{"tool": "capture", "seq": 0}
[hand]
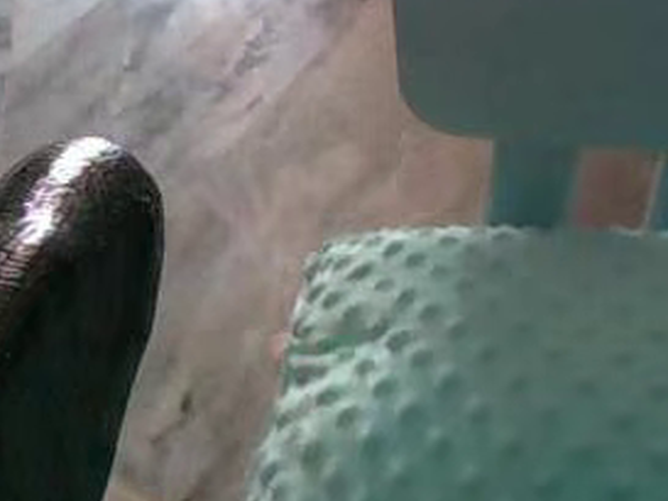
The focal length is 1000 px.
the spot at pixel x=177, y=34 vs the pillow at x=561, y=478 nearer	The pillow at x=561, y=478
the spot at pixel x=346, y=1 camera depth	1413 millimetres
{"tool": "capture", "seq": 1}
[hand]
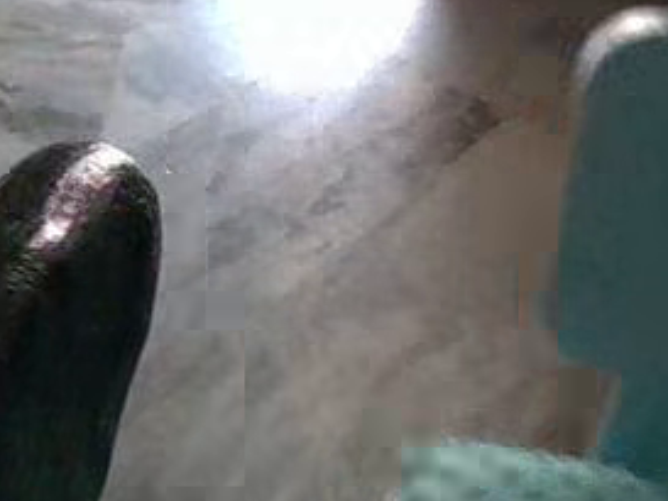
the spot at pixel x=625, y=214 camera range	491 millimetres
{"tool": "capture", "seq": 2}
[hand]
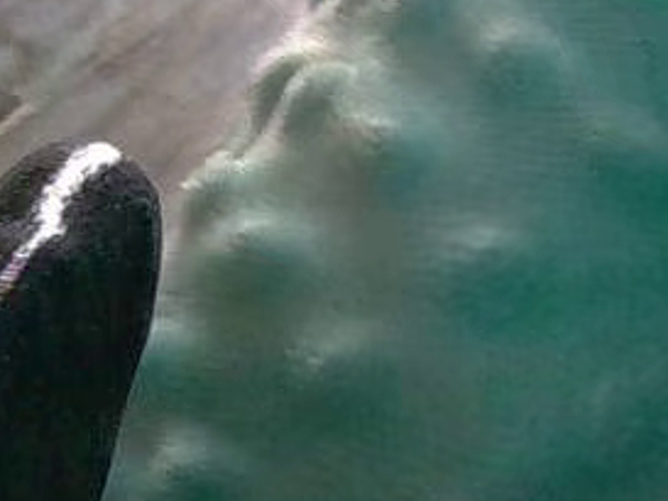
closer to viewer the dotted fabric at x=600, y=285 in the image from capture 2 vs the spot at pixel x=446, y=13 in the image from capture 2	The dotted fabric at x=600, y=285 in the image from capture 2
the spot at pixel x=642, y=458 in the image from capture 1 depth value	567 millimetres
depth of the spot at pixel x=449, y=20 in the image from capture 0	497 millimetres
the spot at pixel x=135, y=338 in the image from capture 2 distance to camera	103 millimetres
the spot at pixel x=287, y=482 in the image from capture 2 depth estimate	97 millimetres
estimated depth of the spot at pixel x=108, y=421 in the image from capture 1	96 millimetres
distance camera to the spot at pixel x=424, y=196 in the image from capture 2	106 millimetres
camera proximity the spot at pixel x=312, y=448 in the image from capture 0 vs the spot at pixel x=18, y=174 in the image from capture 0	The spot at pixel x=18, y=174 in the image from capture 0
